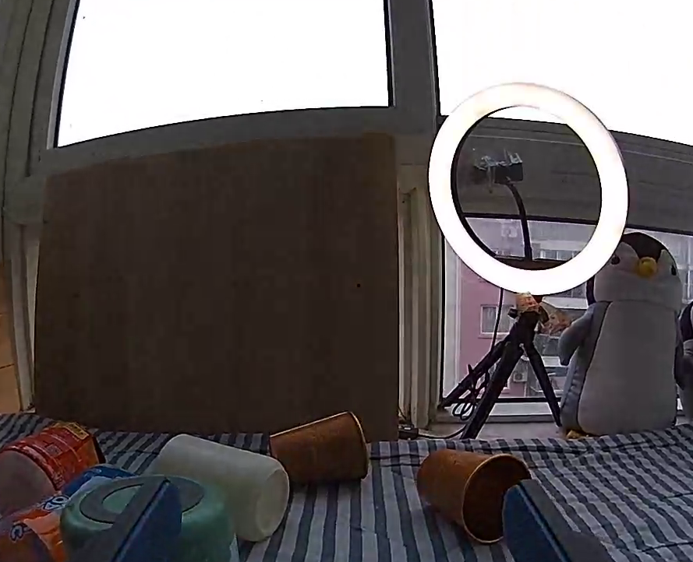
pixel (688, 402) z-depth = 57cm
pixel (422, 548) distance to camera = 32cm
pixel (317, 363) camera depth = 59cm
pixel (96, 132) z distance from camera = 72cm
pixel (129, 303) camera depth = 62cm
